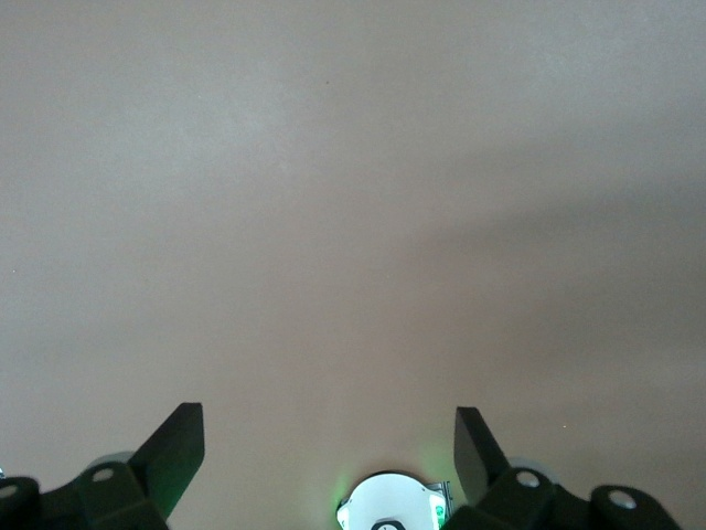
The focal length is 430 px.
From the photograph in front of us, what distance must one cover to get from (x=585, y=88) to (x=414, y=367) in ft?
1.456

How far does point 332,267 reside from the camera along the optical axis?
2.008 ft

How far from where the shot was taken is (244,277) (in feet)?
2.031

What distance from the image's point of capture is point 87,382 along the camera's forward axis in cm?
67.4

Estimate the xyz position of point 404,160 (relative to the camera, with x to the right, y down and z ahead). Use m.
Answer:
(0.063, -0.145, 0.567)

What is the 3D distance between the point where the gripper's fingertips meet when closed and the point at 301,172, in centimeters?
45.7

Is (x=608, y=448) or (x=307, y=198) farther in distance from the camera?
(x=608, y=448)

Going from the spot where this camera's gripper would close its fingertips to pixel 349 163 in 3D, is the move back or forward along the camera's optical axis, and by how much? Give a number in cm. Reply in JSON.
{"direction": "forward", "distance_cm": 40.5}

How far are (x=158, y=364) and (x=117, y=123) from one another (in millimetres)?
357

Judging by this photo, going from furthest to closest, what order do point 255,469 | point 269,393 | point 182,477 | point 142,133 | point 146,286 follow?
point 255,469 → point 269,393 → point 146,286 → point 142,133 → point 182,477

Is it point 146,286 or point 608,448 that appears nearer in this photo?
point 146,286

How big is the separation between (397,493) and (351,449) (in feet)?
0.348

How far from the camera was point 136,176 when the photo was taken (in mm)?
580

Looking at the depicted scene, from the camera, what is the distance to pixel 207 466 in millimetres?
716

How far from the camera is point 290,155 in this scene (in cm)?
56.8

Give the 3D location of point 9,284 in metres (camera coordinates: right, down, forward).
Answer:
(-0.515, 0.022, 0.628)

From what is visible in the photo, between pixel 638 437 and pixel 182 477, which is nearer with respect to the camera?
pixel 182 477

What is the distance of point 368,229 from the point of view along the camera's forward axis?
59.5cm

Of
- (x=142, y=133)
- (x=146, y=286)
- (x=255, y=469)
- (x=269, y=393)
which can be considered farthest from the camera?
(x=255, y=469)

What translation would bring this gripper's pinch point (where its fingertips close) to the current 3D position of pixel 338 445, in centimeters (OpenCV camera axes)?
(-2.0, 22.6, 53.5)

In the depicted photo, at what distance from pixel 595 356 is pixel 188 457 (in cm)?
65.8

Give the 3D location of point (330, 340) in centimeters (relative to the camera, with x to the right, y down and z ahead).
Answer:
(-3.9, 10.7, 64.5)

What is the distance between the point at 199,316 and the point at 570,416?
1.968 ft

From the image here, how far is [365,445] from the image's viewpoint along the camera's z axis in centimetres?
69.9

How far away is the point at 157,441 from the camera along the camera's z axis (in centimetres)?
12.2

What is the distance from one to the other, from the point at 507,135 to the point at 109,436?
0.772 m

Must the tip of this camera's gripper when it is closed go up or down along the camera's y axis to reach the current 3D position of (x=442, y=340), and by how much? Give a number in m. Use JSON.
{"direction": "down", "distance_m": 0.044}
